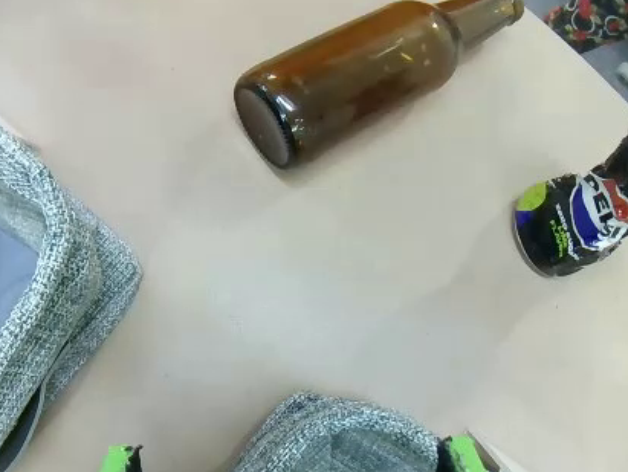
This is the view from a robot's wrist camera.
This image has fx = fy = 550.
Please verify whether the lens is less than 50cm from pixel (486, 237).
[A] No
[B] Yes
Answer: [B]
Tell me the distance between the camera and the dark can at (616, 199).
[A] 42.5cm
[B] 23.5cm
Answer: [B]
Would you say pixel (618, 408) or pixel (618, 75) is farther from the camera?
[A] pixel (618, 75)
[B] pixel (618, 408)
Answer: [A]
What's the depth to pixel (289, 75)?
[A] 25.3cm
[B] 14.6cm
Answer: [A]
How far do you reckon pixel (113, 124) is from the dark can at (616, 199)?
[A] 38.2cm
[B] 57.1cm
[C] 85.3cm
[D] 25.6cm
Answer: [D]
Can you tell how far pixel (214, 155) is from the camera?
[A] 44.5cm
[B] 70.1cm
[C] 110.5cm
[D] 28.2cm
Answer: [D]
